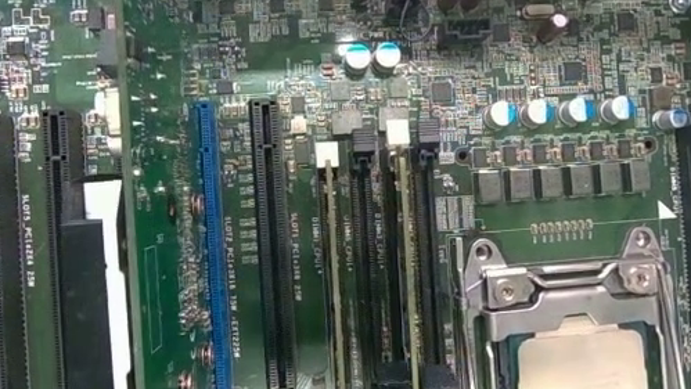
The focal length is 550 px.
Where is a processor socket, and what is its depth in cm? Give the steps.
Position in the image: (580, 371)
Edges: (463, 362), (679, 347)
Span in pixels = √((679 − 463)² + (362 − 347)²) = 217 px
Physical span ≈ 7.4 cm
Depth = focal length × physical span / span in pixels = 550 × 7.4 / 217 = 18.8 cm
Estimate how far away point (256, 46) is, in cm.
17.6
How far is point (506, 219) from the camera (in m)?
0.18
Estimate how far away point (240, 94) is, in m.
0.17
